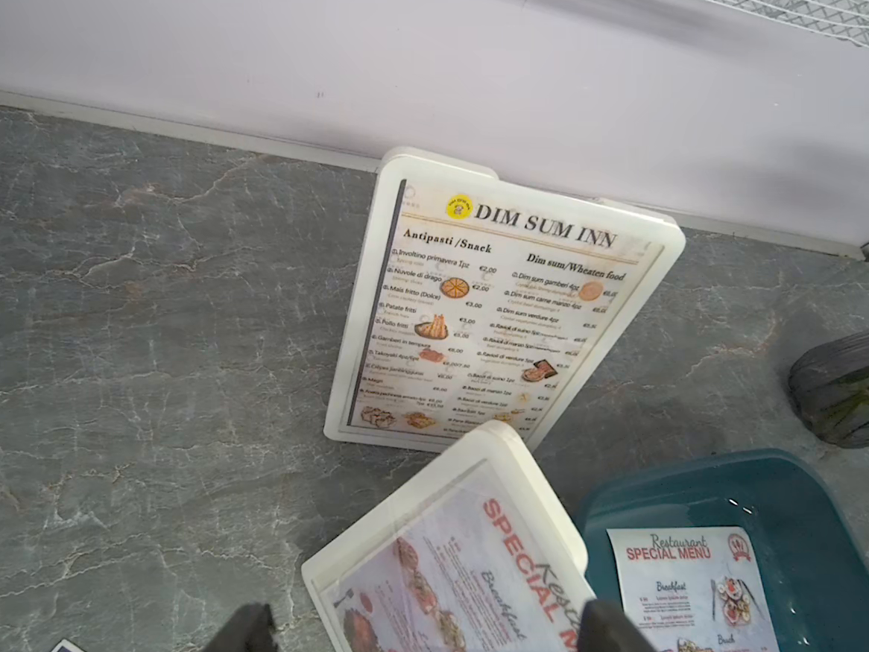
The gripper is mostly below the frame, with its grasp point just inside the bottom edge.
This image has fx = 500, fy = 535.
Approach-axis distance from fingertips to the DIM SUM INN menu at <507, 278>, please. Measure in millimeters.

208 millimeters

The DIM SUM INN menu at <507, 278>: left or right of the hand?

Right

